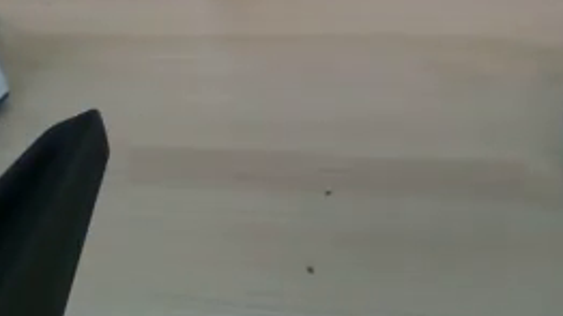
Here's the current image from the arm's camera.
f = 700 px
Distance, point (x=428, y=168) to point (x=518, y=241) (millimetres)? 69 mm.
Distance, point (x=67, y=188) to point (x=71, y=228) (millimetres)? 6 mm.
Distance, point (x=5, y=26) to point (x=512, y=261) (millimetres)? 443 mm.
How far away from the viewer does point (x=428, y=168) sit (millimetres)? 373 mm.
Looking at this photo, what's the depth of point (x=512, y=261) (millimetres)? 312 mm.
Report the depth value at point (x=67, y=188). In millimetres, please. 106 mm.
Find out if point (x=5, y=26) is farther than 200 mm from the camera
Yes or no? Yes.
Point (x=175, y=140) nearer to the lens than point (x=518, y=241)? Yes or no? No.
